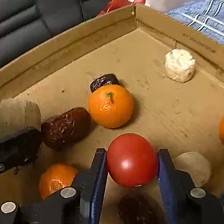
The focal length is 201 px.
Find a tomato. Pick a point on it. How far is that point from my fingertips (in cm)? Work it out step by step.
Where the fingertips would meet: at (131, 157), depth ~ 12.9 cm
Tomato: at (132, 159), depth ~ 10.5 cm
Ahead = object depth - fingertip depth = 10.5 - 12.9 = -2.4 cm
Right of the fingertips ~ 0.0 cm
Down from the fingertips ~ -0.6 cm
Total distance = sqrt(ahead**2 + right**2 + down**2) = sqrt((-2.4)**2 + 0.0**2 + (-0.6)**2) = 2.5 cm
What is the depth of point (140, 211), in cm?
11.4
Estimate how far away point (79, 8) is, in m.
0.845
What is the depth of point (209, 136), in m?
0.157
